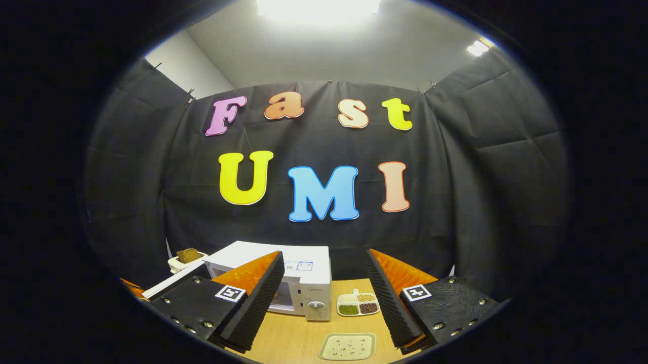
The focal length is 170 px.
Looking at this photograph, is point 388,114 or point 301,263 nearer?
point 301,263

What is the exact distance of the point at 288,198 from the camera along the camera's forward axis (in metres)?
0.788

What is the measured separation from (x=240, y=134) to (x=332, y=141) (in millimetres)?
526

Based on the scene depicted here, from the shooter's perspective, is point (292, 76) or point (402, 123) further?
point (292, 76)

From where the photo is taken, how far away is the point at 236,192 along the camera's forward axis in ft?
2.454

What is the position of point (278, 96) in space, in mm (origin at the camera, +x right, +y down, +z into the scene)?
(-290, -631, 838)

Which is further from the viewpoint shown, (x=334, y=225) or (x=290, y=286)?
(x=334, y=225)

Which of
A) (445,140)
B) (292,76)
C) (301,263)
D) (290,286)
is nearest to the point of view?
(290,286)

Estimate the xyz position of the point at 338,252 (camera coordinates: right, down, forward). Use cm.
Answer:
(7.0, 39.6, 77.4)

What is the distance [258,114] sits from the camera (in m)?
0.812

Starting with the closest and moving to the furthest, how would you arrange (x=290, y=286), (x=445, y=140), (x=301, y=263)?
(x=290, y=286), (x=301, y=263), (x=445, y=140)

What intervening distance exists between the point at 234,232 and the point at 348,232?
0.607 metres

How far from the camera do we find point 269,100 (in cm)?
82.9

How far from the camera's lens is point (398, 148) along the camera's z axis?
2.836ft

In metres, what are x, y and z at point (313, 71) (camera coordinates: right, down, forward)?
(-0.156, -1.710, 1.609)

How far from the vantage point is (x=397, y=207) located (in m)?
0.815

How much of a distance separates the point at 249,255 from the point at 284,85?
3.614 feet

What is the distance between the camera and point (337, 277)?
74.7 centimetres

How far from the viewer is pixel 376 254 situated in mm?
133

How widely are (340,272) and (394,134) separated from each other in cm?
95.1

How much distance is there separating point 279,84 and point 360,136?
67.9 cm

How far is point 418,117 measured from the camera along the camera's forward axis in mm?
878

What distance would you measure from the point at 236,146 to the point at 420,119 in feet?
3.863
